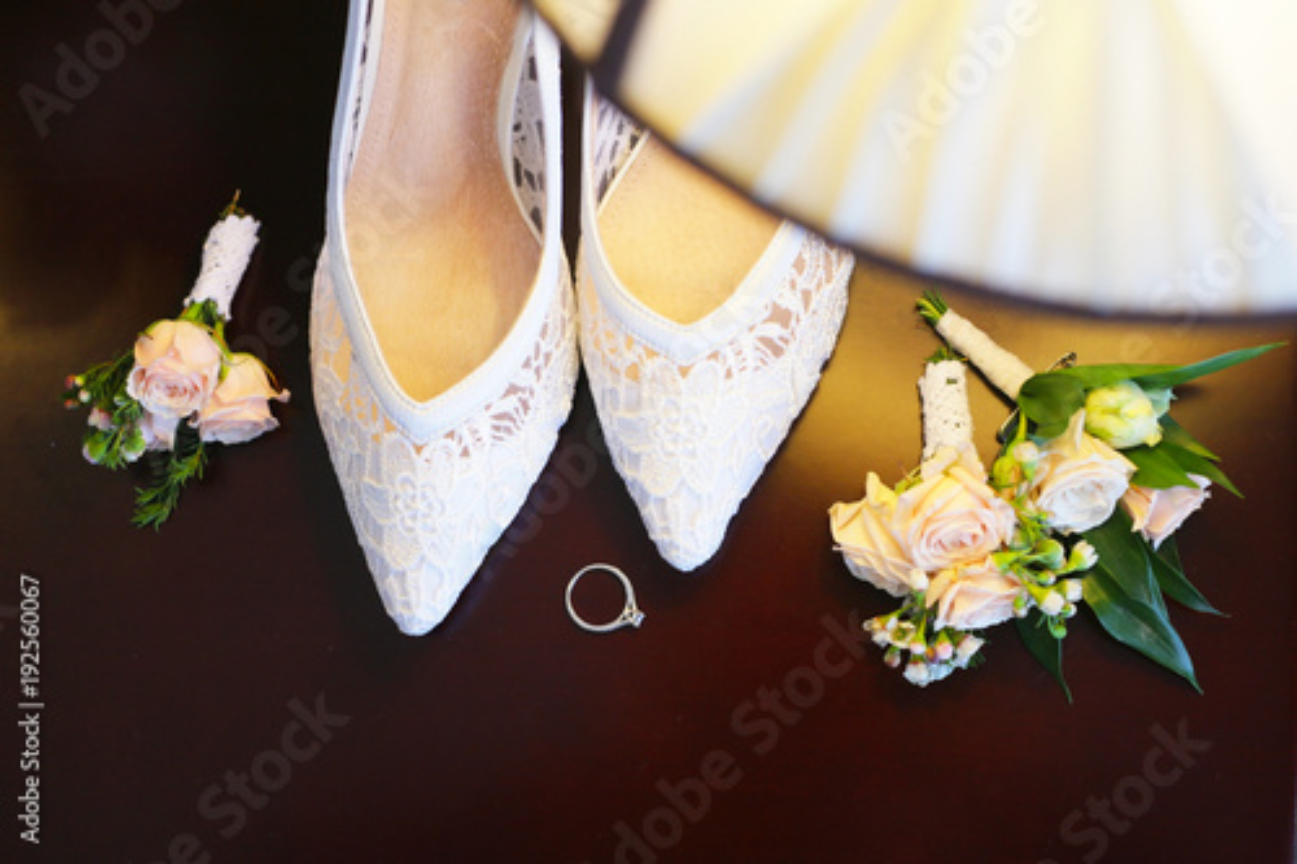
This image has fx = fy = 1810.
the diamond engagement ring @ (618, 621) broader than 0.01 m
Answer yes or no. Yes.
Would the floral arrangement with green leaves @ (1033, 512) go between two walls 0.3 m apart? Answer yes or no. Yes.
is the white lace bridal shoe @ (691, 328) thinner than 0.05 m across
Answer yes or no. No.
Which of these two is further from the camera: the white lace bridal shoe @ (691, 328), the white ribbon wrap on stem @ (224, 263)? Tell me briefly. I'd go with the white ribbon wrap on stem.
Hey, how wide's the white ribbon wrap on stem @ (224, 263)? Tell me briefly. Somewhere near 0.015 m.
